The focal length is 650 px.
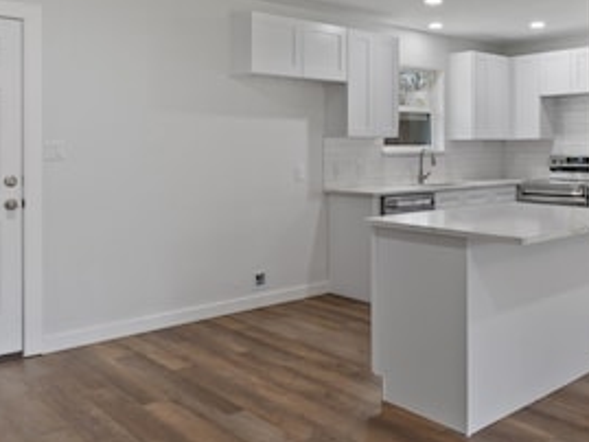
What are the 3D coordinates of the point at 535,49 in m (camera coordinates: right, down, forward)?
(2.77, -1.96, 6.93)

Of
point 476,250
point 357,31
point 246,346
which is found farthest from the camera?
point 357,31

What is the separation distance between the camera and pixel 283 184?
18.0 ft

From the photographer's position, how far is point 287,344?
438 cm

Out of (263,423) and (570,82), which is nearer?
(263,423)

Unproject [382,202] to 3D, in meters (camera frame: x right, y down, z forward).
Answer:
(0.74, -0.16, 5.26)

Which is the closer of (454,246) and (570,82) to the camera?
(454,246)

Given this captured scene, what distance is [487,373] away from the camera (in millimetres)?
2941

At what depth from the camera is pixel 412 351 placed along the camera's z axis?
314 centimetres

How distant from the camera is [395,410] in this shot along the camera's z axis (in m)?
3.21

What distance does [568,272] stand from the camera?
333 cm

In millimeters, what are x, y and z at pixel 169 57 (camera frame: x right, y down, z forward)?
(-862, -1191, 4815)

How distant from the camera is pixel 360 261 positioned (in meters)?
5.43

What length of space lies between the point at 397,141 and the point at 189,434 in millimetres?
4002

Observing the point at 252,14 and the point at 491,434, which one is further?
the point at 252,14

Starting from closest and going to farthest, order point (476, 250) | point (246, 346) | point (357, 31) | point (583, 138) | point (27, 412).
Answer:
point (476, 250) < point (27, 412) < point (246, 346) < point (357, 31) < point (583, 138)

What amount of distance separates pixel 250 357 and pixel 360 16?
10.5 ft

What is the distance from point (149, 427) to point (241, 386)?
59 cm

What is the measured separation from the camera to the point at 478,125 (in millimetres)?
6513

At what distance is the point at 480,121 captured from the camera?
653 centimetres

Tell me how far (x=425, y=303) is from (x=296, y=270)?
8.66 feet

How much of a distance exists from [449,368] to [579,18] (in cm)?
409

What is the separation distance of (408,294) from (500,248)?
502 mm
